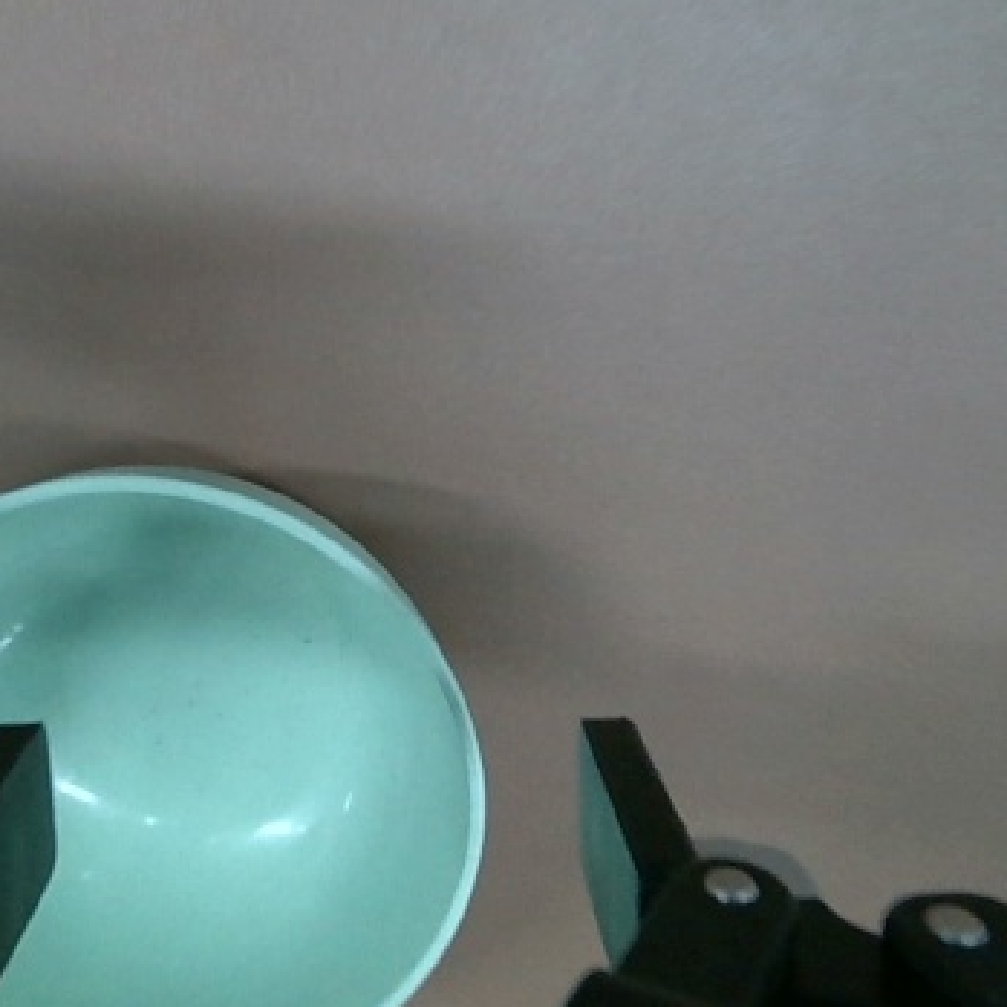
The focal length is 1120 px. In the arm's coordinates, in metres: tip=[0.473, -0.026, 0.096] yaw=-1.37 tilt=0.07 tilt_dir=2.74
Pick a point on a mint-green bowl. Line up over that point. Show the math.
Mint-green bowl: pixel (264, 748)
Where the gripper would land: (358, 530)
Gap right in the image ≈ -0.023 m
Gap up in the image ≈ -0.052 m
Image right, in the arm's axes = (cos(yaw), sin(yaw)) = (cos(-1.37), sin(-1.37)) = (0.199, -0.980)
Image up, in the arm's axes = (-sin(yaw), cos(yaw)) = (0.980, 0.199)
Move = gap right * image right + gap up * image up = -0.023 * (0.199, -0.980) + (-0.052) * (0.980, 0.199) = (-0.056, 0.012) m
New position = tip + move = (0.473, -0.026) + (-0.056, 0.012) = (0.417, -0.014) m
Length of the move = sqrt((-0.056)^2 + 0.012^2) = 0.057 m
Lined up before the move (within 0.02 m)? 0.057 >= 0.02, so no
